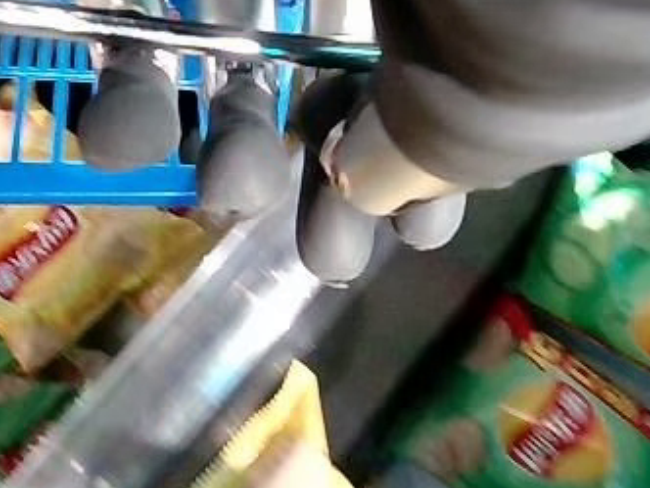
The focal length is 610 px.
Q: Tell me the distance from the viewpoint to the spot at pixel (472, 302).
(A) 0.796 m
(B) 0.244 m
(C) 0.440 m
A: C
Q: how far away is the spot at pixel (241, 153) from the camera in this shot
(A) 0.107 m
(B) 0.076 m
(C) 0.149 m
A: A
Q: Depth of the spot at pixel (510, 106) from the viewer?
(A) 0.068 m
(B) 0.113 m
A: A
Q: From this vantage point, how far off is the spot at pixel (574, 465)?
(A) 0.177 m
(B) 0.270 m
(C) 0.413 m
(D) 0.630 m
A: C
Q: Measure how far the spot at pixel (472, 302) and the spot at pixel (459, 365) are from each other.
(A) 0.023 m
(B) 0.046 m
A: B
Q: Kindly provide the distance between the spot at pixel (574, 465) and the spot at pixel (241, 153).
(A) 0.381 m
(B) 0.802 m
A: A
